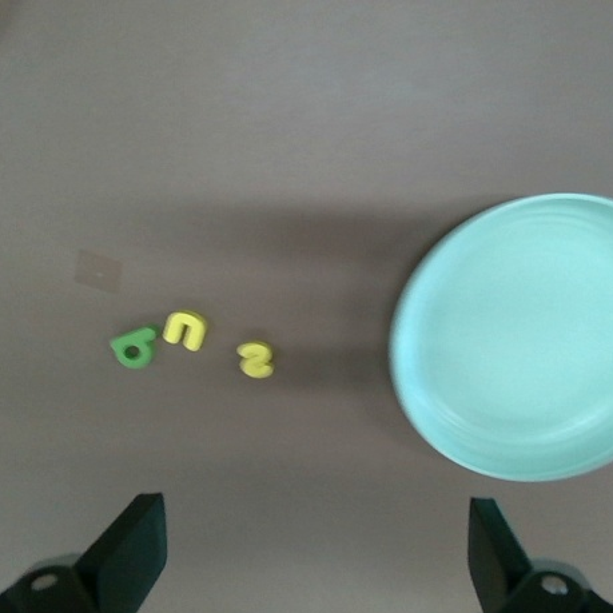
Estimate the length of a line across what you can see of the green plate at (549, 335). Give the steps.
Actual size ≈ 19.7 cm
Edges: (547, 194), (547, 481)
Size in the image = 481 − 194 = 287 px
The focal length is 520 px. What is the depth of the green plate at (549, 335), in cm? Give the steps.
Depth = focal length × actual size / size in the image = 520 × 19.7 / 287 = 35.7 cm
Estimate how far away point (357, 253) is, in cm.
33.8
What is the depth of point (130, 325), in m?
0.353
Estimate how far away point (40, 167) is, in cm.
32.0
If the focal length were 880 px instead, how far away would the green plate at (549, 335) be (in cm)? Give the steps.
Depth = focal length × actual size / size in the image = 880 × 19.7 / 287 = 60.4 cm
